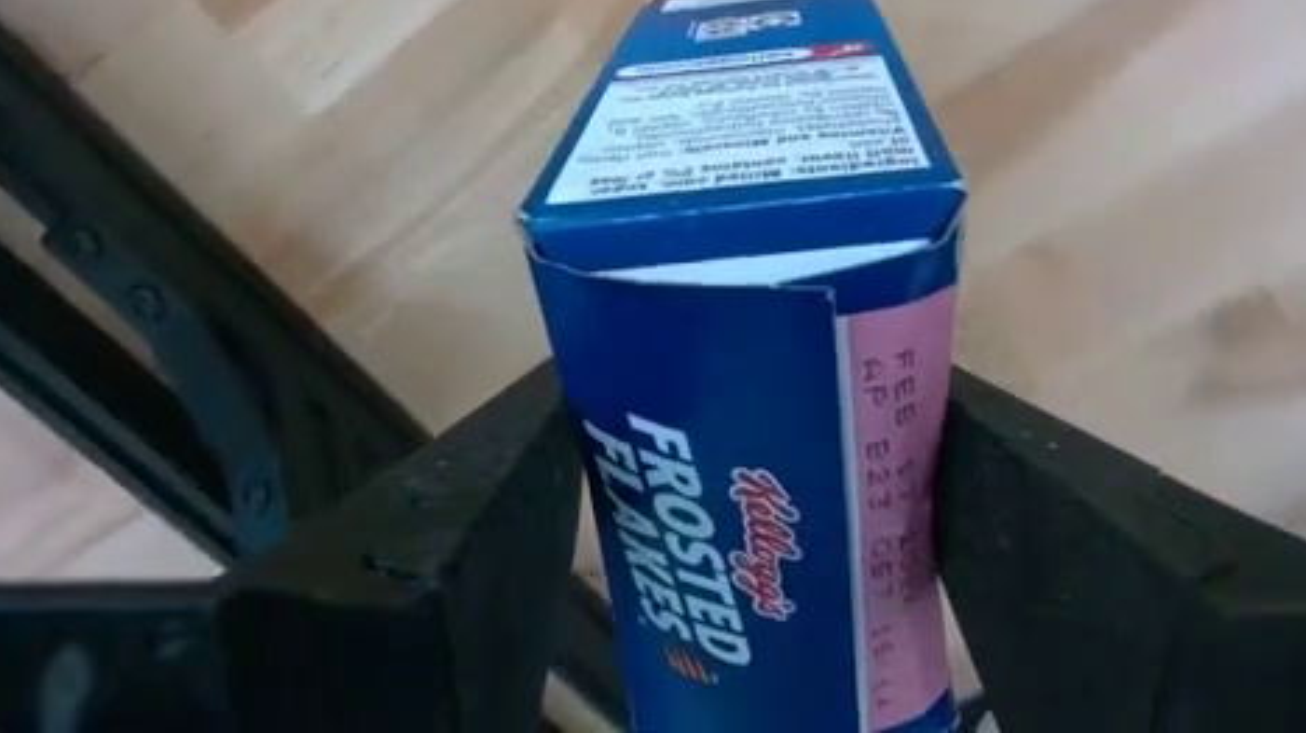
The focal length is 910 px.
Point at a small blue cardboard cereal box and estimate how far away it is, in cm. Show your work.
Pixel: (742, 216)
Opposite edges: (555, 352), (949, 352)
Size in pixels = 949 - 555 = 394 px
Physical size ~ 3.6 cm
Depth = focal length * physical size / size in pixels = 910 * 3.6 / 394 = 8.3 cm
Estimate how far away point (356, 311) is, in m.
0.26
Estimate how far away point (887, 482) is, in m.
0.09
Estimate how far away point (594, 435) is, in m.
0.09
